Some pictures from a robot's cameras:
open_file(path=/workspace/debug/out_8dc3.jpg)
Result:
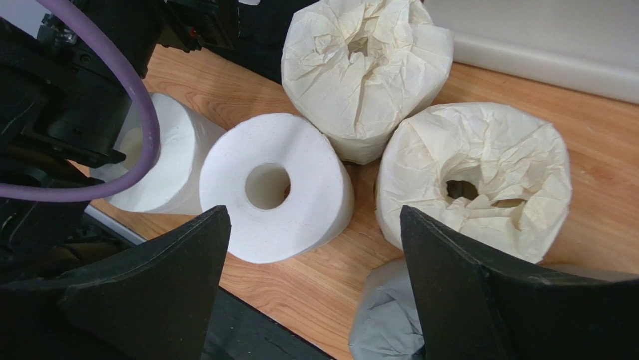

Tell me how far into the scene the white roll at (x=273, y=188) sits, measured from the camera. Close to 27.3 centimeters.
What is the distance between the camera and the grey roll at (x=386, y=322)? The camera is 19.4 centimeters from the grey roll at (x=386, y=322).
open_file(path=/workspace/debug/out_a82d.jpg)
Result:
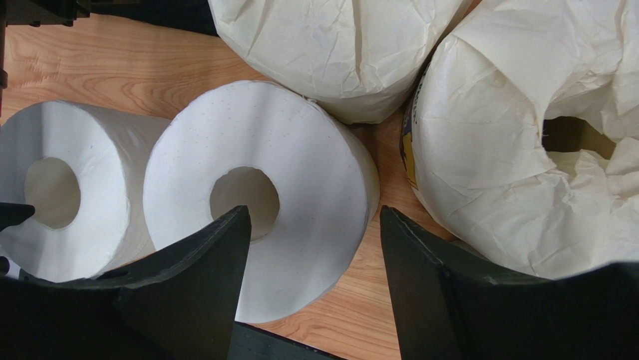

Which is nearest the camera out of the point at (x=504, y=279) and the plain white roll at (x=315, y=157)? The point at (x=504, y=279) is closer.
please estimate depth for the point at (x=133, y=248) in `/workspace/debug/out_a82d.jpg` I'd say 17.7 centimeters.
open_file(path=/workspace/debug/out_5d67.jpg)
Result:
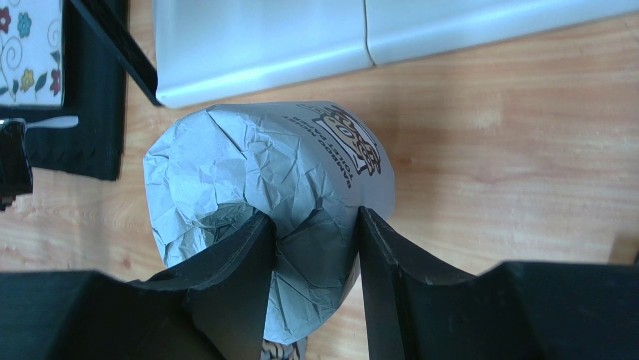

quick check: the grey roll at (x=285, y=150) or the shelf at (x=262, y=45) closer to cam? Going with the grey roll.
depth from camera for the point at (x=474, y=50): Somewhere near 23.5 centimeters.
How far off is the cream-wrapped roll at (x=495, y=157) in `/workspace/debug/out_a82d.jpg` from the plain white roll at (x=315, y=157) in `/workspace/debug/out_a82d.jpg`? It's about 6.5 centimeters.
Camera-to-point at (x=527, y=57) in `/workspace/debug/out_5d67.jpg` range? The camera is 22.2 centimeters from the point at (x=527, y=57) in `/workspace/debug/out_5d67.jpg`.
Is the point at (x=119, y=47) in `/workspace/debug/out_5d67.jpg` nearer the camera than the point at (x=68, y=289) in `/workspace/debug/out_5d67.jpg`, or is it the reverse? The point at (x=68, y=289) in `/workspace/debug/out_5d67.jpg` is nearer.
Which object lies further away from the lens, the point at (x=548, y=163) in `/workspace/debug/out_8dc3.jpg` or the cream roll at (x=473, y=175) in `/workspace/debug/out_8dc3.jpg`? The cream roll at (x=473, y=175) in `/workspace/debug/out_8dc3.jpg`.
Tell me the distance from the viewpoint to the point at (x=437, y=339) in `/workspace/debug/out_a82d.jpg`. About 7.8 centimeters.
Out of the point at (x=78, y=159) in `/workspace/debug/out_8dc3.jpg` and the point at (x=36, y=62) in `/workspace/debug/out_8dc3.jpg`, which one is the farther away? The point at (x=78, y=159) in `/workspace/debug/out_8dc3.jpg` is further.
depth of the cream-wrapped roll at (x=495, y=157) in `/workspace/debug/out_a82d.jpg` Roughly 10.4 centimeters.
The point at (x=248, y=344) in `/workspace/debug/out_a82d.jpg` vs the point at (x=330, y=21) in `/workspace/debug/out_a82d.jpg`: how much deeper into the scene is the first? Depth difference is 14.4 centimeters.
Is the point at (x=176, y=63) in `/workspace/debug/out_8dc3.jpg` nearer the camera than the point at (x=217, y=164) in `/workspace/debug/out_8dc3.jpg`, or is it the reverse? It looks like the point at (x=217, y=164) in `/workspace/debug/out_8dc3.jpg` is nearer.
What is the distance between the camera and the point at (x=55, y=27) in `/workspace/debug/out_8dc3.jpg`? Around 19.5 centimeters.
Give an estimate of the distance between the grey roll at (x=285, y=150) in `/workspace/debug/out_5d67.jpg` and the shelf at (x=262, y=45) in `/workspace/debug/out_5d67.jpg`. My estimate is 19.5 centimeters.
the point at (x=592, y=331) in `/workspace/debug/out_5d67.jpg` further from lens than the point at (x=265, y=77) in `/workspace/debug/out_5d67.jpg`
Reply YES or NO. NO
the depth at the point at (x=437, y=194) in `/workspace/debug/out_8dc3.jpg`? 19.1 centimeters.
